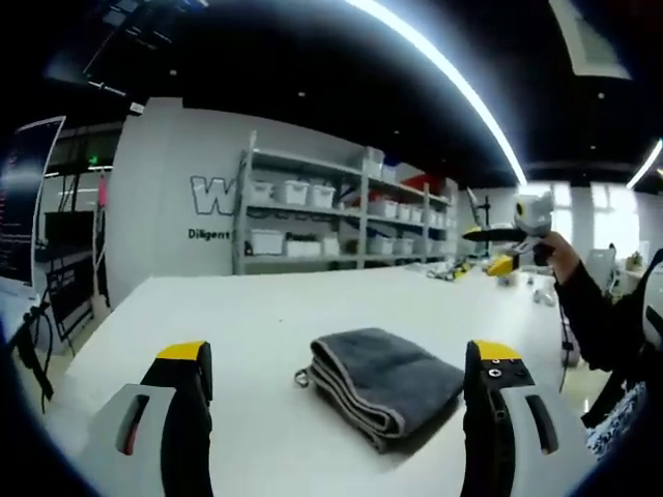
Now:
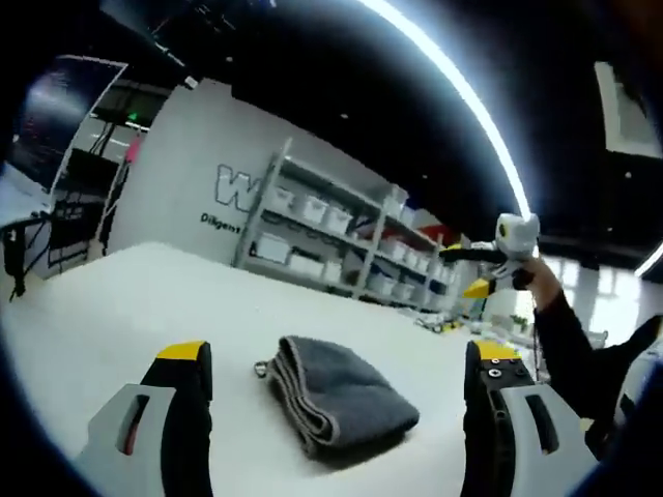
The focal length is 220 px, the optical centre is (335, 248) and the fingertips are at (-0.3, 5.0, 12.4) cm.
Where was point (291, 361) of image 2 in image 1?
[330, 363]
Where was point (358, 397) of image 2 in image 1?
[407, 378]
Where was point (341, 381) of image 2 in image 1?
[384, 367]
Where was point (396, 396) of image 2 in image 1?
[440, 363]
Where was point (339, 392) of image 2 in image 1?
[387, 380]
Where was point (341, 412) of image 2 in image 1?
[398, 401]
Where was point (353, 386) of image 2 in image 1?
[398, 368]
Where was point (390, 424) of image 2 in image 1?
[445, 394]
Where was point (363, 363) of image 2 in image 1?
[396, 340]
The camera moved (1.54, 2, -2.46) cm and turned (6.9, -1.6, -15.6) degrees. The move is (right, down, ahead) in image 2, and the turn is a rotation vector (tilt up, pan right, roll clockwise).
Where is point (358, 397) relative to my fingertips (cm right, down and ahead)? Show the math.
Same point in image 1: (407, 378)
Lens distortion: noticeable, but triangulation still works here
With the camera's turn undone = (407, 378) rotated by (-6.9, 1.6, 15.6) degrees = (375, 435)
Parallax in y = 435 - 397 = 38 px
Pixels from centre = 435 - 248 = 187 px
Depth = (focal length * move down - pixels from centre * move ahead) / parallax = (220 * 2 - 187 * (-2.46)) / 38 = (440 - (-460.02)) / 38 = 900.02 / 38 = 23.7 cm
Right of the camera: about 3.1 cm
Down from the camera: about 19.3 cm
From the fingertips = (right, down, depth) - fingertips = (3.1, 19.3, 23.7) - (-0.3, 5.0, 12.4) = (3.4, 14.3, 11.3) cm
Would closing now pinch that exact spot? no
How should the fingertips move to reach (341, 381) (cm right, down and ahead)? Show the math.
Same point in image 1: (384, 367)
Lens distortion: noticeable, but triangulation still works here
With the camera's turn undone = (384, 367) rotated by (-6.9, 1.6, 15.6) degrees = (354, 415)
Parallax in y = 415 - 381 = 34 px
Pixels from centre = 415 - 248 = 167 px
Depth = (focal length * move down - pixels from centre * move ahead) / parallax = (220 * 2 - 167 * (-2.46)) / 34 = (440 - (-410.82)) / 34 = 850.82 / 34 = 25.0 cm
Right of the camera: about 0.8 cm
Down from the camera: about 17.5 cm
From the fingertips = (right, down, depth) - fingertips = (0.8, 17.5, 25.0) - (-0.3, 5.0, 12.4) = (1.1, 12.5, 12.6) cm
Would closing now pinch that exact spot? no
